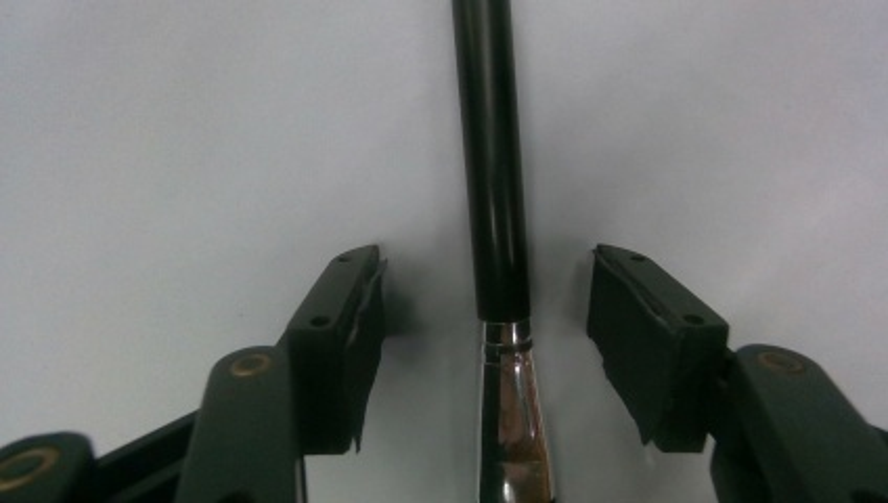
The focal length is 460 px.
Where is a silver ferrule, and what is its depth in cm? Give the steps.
Pixel: (514, 466)
Endpoints: (480, 411), (539, 411)
Apparent size = 539 − 480 = 59 px
Physical size ≈ 1.2 cm
Depth = focal length × physical size / apparent size = 460 × 1.2 / 59 = 9.4 cm
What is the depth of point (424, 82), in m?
0.102
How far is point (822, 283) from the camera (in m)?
0.109
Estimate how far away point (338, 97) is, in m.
0.102
